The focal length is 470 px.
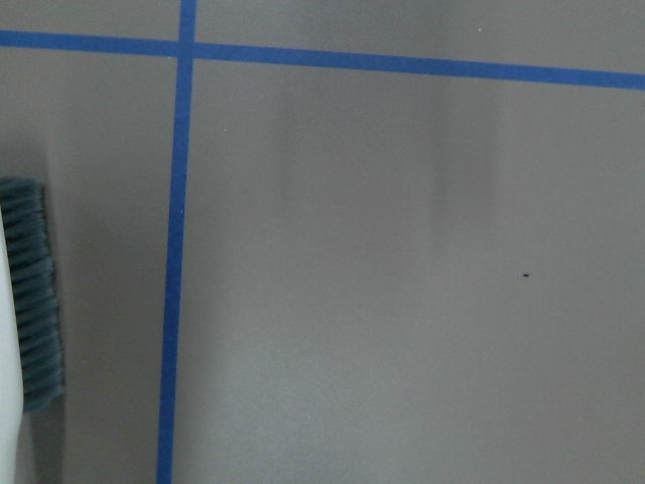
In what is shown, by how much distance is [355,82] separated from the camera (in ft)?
0.99

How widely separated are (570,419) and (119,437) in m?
0.30

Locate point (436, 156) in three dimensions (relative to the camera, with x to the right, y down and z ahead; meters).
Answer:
(0.074, -0.055, 0.307)

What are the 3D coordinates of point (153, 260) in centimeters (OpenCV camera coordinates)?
(-11.1, 1.3, 30.5)

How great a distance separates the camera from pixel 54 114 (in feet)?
0.98

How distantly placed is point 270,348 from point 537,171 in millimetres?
212

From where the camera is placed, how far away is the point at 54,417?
30.8 centimetres

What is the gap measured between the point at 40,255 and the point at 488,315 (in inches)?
11.50

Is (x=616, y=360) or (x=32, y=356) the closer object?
(x=32, y=356)

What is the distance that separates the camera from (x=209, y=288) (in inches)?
12.07

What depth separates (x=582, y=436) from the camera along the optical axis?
319 mm

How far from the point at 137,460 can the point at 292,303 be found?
0.15 meters

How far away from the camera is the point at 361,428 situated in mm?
314

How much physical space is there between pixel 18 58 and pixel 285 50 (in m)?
0.17

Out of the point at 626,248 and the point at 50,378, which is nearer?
the point at 50,378

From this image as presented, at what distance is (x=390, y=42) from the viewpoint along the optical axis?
30.2cm

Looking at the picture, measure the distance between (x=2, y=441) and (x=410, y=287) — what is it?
25.1 cm

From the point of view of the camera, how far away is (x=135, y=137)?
0.30 metres

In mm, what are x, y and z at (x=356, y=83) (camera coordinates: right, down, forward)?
(21, -102, 303)

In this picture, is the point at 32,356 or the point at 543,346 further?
the point at 543,346

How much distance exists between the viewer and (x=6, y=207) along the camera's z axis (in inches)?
10.68
